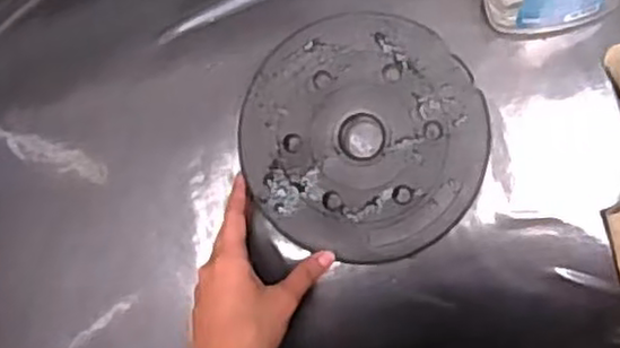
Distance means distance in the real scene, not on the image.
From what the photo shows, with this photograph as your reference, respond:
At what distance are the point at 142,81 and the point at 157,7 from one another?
6.1 centimetres

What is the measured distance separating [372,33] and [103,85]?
0.211 meters

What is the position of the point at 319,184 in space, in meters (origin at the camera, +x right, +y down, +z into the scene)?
(0.006, 0.008, 0.562)

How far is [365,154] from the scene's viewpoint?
1.843ft

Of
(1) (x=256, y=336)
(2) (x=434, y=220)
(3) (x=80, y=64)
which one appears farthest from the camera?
(3) (x=80, y=64)

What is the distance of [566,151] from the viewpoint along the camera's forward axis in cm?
85.7

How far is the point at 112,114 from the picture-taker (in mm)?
613

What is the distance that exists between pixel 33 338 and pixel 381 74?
0.325 meters

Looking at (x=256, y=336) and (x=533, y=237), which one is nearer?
(x=256, y=336)

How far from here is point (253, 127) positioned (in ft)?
1.858

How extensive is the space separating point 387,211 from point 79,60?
0.265m

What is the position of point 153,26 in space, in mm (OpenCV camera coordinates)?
(-121, -114, 625)

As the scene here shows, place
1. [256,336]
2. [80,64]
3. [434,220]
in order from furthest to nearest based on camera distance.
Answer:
[80,64]
[434,220]
[256,336]

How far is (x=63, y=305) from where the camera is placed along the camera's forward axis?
0.607 m

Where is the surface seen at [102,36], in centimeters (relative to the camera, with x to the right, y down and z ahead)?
(-15.9, -10.5, 62.4)

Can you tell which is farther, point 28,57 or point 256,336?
point 28,57

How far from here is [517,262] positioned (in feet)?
1.863

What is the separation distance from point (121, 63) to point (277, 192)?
165mm

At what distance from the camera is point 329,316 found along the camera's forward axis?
59.0 cm

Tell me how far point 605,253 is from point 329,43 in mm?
246

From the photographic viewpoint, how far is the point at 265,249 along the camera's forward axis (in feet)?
1.928

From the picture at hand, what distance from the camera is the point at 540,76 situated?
576 millimetres
